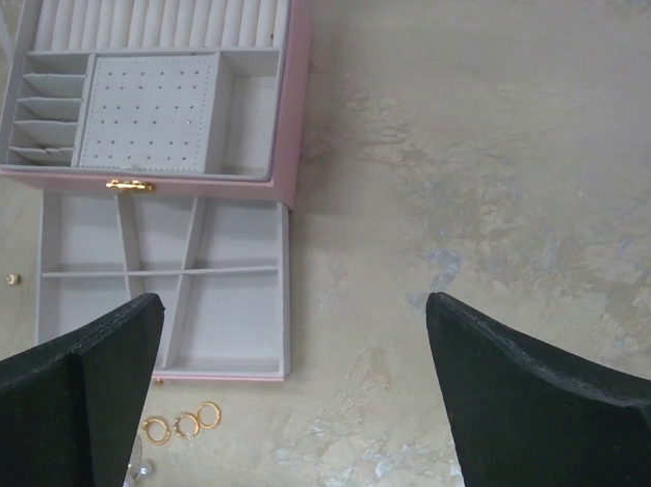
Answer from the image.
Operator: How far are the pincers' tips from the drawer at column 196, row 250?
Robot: approximately 25.4cm
